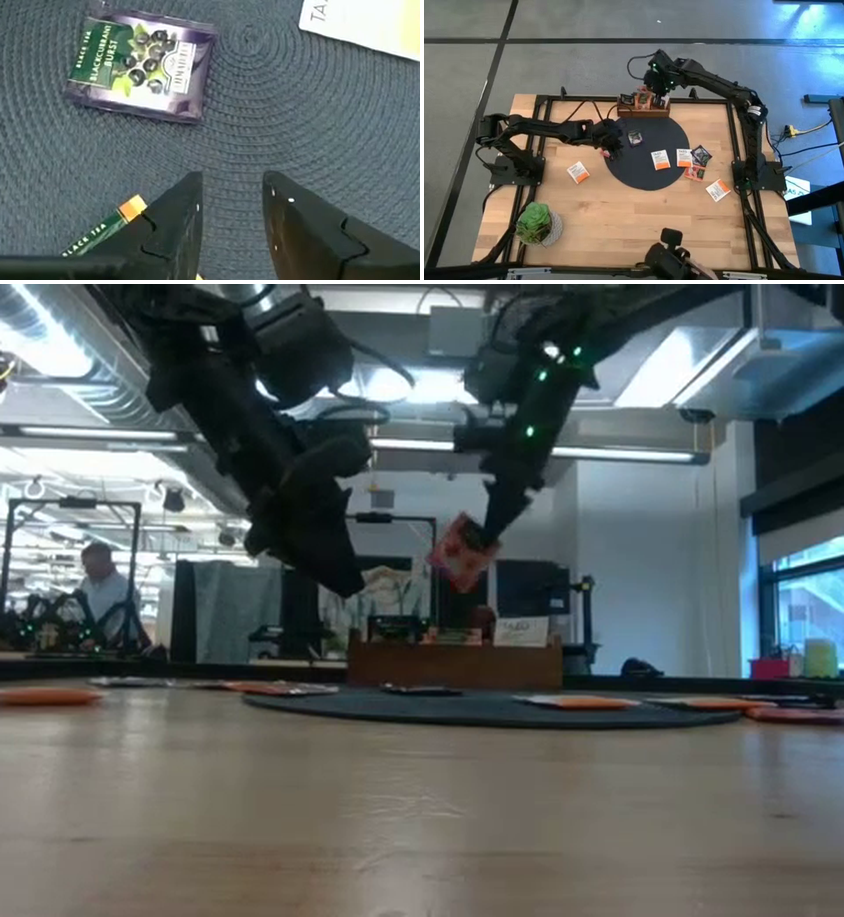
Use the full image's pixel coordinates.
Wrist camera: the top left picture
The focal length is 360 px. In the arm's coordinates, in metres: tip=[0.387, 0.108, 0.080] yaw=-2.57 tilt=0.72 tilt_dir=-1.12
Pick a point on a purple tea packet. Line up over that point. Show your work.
Purple tea packet: at (140, 64)
Where the gripper would land: (205, 219)
Offset right in the picture ~ -0.039 m
Offset up in the picture ~ 0.087 m
Picture right, in the arm's axes = (cos(yaw), sin(yaw)) = (cos(-2.57), sin(-2.57)) = (-0.841, -0.541)
Picture up, in the arm's axes = (-sin(yaw), cos(yaw)) = (0.541, -0.841)
Move = offset right * picture right + offset up * picture up = -0.039 * (-0.841, -0.541) + 0.087 * (0.541, -0.841) = (0.080, -0.052) m
Target = tip + move = (0.387, 0.108) + (0.080, -0.052) = (0.467, 0.056) m
Distance to move = sqrt(0.080**2 + (-0.052)**2) = 0.095 m
Already lined up (within 0.02 m)? 0.095 >= 0.02, so no
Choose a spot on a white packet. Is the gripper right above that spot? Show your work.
White packet: at (364, 6)
Where the gripper would land: (205, 219)
Offset right in the picture ~ 0.105 m
Offset up in the picture ~ 0.138 m
Picture right, in the arm's axes = (cos(yaw), sin(yaw)) = (cos(-2.57), sin(-2.57)) = (-0.841, -0.541)
Picture up, in the arm's axes = (-sin(yaw), cos(yaw)) = (0.541, -0.841)
Move = offset right * picture right + offset up * picture up = 0.105 * (-0.841, -0.541) + 0.138 * (0.541, -0.841) = (-0.014, -0.173) m
Target = tip + move = (0.387, 0.108) + (-0.014, -0.173) = (0.373, -0.065) m
Distance to move = sqrt((-0.014)**2 + (-0.173)**2) = 0.174 m
Lined up (within 0.02 m)? 0.174 >= 0.02, so no
